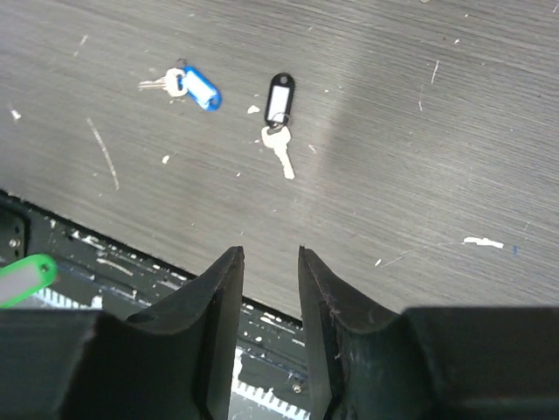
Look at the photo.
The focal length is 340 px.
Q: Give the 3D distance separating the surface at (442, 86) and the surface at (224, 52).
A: The distance is about 18.5 cm.
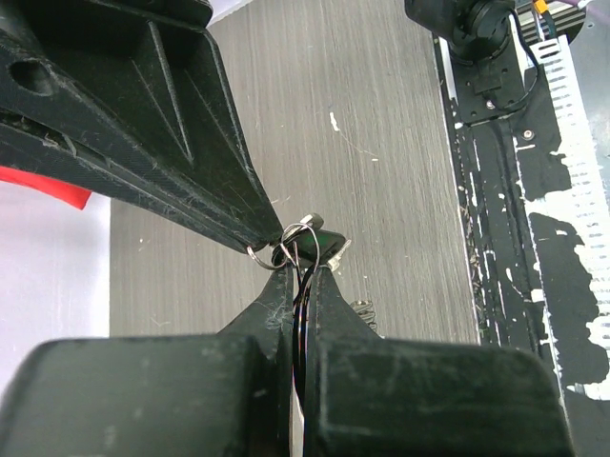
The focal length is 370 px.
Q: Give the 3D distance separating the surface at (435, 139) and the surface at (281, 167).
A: The distance is about 23.3 cm.
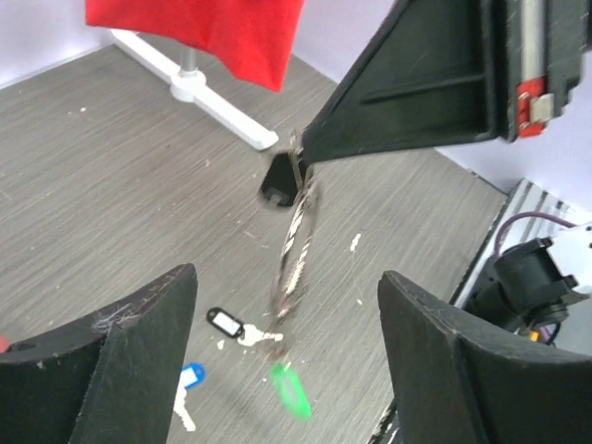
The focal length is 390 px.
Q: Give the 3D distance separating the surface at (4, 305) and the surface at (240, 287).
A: The distance is about 25.7 cm.
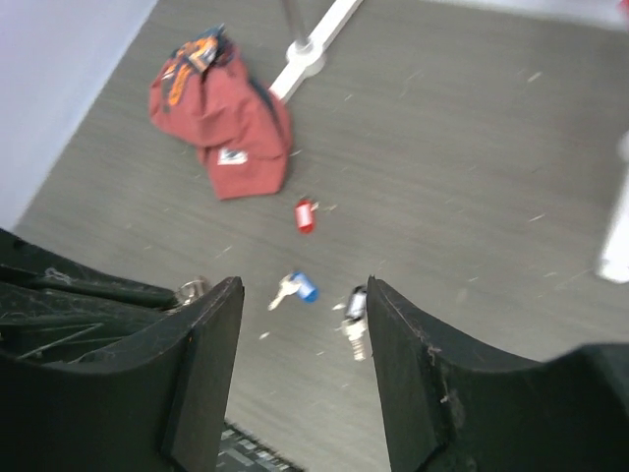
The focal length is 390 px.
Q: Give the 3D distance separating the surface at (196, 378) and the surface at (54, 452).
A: The distance is about 4.3 cm.
